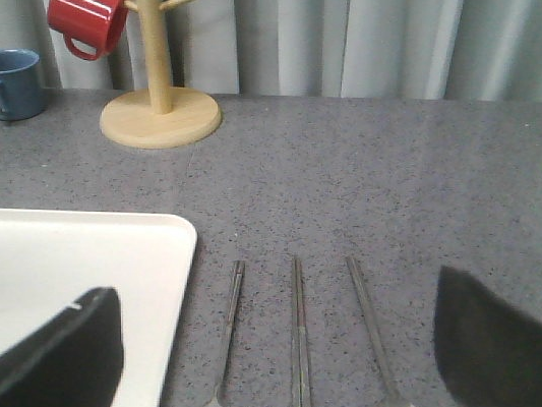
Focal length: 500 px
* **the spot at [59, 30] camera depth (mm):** 543
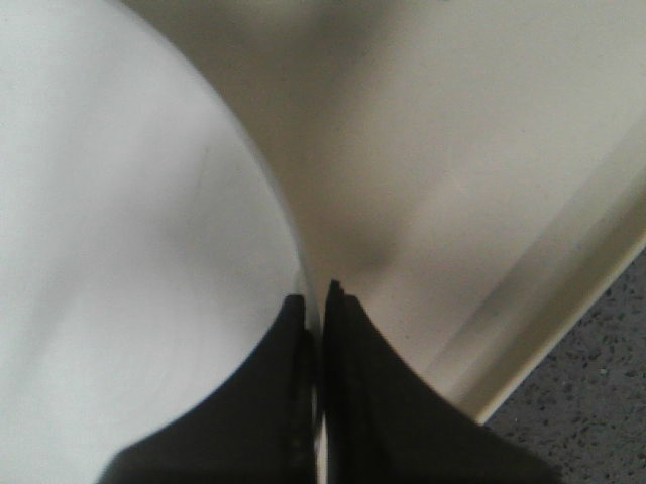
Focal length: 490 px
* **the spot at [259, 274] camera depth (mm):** 147
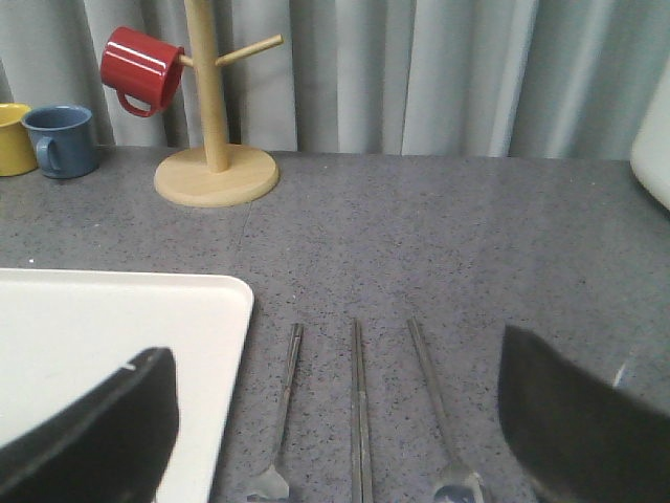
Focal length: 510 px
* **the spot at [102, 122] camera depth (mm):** 709
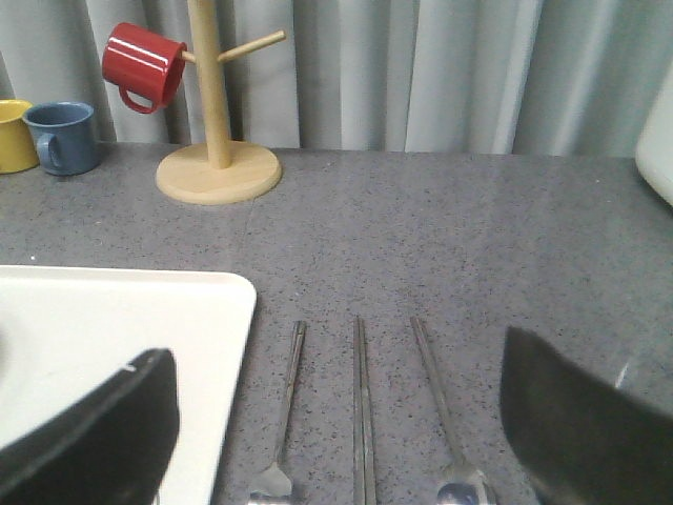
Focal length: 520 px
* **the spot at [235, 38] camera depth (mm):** 645
